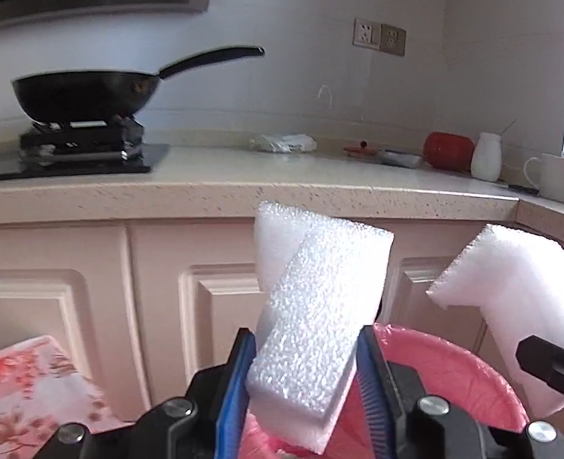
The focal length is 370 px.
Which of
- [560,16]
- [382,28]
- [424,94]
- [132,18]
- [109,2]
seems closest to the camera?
[560,16]

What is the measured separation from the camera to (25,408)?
279mm

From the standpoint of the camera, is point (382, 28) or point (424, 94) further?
point (424, 94)

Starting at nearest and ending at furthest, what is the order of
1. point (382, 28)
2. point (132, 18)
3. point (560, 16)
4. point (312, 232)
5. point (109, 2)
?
point (312, 232) → point (560, 16) → point (109, 2) → point (132, 18) → point (382, 28)

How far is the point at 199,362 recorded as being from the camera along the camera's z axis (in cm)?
48.8

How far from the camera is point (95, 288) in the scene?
1.368 ft

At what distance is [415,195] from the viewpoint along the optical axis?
1.502ft

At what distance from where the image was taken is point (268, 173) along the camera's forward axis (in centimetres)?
48.7

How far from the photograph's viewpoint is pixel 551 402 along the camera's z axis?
0.127 meters

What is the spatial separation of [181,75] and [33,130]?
0.452 metres

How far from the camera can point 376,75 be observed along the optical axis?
101.0 centimetres

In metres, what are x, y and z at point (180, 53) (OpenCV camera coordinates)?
(-0.272, -0.464, 0.864)

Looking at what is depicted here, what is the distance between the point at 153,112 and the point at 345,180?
25.39 inches

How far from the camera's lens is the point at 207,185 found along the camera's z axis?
39.1 cm

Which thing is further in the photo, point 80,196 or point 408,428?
point 80,196

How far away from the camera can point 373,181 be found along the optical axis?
49.3cm

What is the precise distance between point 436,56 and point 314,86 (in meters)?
0.444

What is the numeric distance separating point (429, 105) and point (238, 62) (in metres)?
0.617

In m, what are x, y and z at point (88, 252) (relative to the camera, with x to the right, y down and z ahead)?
(-0.234, 0.025, 0.401)

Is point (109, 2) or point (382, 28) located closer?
point (109, 2)

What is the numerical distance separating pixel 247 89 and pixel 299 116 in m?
0.166

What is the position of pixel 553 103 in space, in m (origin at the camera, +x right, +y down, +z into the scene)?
(0.613, -0.300, 0.635)

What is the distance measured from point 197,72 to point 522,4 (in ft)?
2.897
